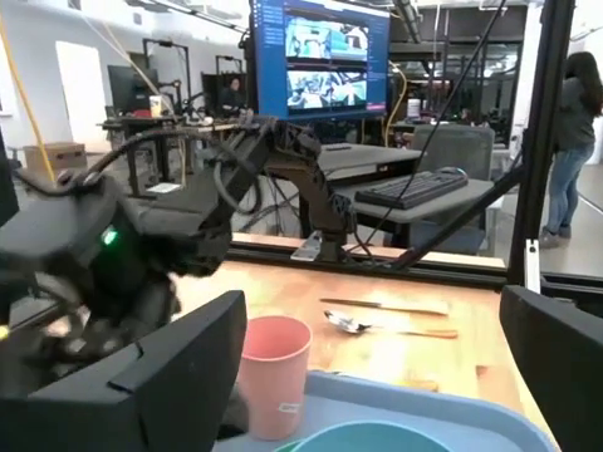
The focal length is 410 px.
Is the separation between pixel (x=283, y=422) and the camera under 30 centimeters? Yes or no?
Answer: no
is pixel (x=91, y=111) nearer to camera compared to pixel (x=406, y=200)
Yes or no?
Answer: no
How far from the camera would you say pixel (x=194, y=273) is?
Answer: 35.5 centimeters
How far is pixel (x=283, y=422) located from pixel (x=194, y=273)?
Answer: 18.1 centimeters
How far are pixel (x=427, y=220) and pixel (x=584, y=231) from each other?
Answer: 302.6 centimeters
